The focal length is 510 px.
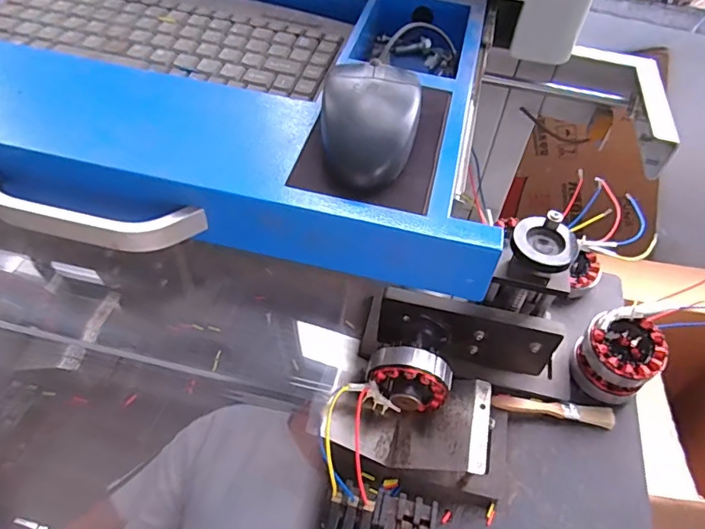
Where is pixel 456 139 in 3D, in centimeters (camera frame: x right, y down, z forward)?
(6.7, -8.1, 32.4)

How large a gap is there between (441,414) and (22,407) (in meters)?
0.442

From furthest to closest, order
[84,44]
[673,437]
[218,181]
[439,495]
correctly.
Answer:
[673,437], [439,495], [84,44], [218,181]

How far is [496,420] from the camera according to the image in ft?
1.875

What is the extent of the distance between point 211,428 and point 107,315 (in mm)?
178

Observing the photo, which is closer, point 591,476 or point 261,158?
point 261,158

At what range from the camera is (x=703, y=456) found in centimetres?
112.1

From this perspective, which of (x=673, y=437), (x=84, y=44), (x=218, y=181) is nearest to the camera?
(x=218, y=181)

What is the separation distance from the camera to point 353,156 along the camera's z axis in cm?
28.8

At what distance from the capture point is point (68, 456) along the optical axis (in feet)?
1.927

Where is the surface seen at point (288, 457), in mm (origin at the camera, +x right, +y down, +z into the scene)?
(-67, 204, 539)

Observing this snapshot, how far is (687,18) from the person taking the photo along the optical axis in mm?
1013

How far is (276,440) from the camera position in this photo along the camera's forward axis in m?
0.557

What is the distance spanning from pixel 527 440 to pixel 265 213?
44.3cm

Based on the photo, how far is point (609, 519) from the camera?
519 millimetres

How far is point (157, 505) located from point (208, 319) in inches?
8.42

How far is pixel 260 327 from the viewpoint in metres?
0.659

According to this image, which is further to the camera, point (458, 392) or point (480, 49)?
point (458, 392)

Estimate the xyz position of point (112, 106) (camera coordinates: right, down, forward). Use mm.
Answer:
(-148, -98, 320)

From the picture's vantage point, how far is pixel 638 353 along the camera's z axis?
60.3cm

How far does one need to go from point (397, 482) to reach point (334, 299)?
0.239m

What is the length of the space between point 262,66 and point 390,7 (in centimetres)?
14.0

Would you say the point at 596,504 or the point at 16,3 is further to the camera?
the point at 596,504
